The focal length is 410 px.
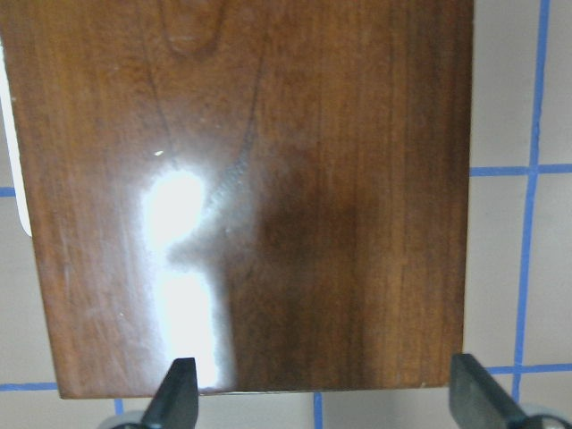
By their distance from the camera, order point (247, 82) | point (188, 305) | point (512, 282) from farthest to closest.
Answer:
1. point (512, 282)
2. point (188, 305)
3. point (247, 82)

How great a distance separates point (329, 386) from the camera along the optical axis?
266 millimetres

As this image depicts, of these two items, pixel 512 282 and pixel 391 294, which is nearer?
pixel 391 294

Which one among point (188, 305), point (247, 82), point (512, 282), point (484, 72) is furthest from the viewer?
point (512, 282)

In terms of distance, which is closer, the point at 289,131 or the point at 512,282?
the point at 289,131

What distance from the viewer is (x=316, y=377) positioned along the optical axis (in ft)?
0.87

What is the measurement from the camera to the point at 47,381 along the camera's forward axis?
496 mm

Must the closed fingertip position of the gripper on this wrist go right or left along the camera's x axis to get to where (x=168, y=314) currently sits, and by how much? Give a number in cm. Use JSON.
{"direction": "left", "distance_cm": 8.6}

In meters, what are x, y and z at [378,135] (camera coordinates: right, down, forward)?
(0.051, -0.046, 0.236)

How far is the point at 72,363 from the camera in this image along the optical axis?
26.1 cm

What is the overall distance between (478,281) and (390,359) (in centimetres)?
26.4

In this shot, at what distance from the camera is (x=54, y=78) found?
8.99 inches

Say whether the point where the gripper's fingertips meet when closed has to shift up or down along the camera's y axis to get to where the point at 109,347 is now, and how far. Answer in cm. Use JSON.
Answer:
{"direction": "down", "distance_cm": 2.4}

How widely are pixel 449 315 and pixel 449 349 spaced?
23 mm

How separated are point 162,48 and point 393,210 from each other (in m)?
0.16

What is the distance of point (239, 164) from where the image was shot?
0.782ft

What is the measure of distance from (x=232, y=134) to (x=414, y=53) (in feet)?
0.36

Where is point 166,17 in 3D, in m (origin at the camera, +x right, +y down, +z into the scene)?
(-0.066, -0.107, 0.223)

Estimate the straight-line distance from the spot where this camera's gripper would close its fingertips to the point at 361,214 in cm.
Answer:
10.7

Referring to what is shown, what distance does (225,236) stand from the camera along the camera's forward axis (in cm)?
24.6

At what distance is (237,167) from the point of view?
23.9 cm

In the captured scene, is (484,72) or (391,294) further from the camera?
(484,72)

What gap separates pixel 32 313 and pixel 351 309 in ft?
1.33

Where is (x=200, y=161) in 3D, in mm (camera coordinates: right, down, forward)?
(-50, -31, 238)

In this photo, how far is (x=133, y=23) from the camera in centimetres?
22.4

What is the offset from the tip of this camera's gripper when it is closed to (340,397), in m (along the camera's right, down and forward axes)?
(0.050, 0.162, 0.341)

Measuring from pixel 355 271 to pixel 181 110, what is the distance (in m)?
0.14
